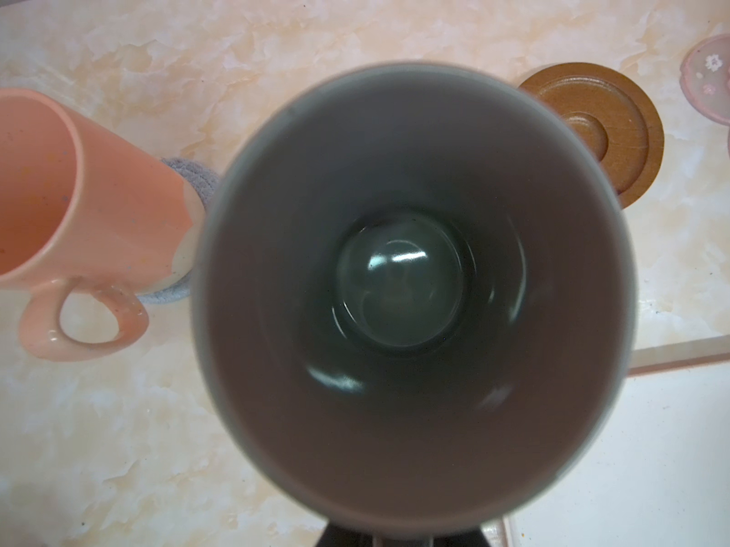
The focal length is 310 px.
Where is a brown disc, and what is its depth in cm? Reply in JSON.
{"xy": [592, 95], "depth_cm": 21.6}
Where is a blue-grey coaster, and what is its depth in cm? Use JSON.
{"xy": [196, 172], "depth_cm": 23.8}
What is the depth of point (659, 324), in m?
0.198
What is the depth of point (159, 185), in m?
0.179
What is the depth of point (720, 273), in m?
0.199
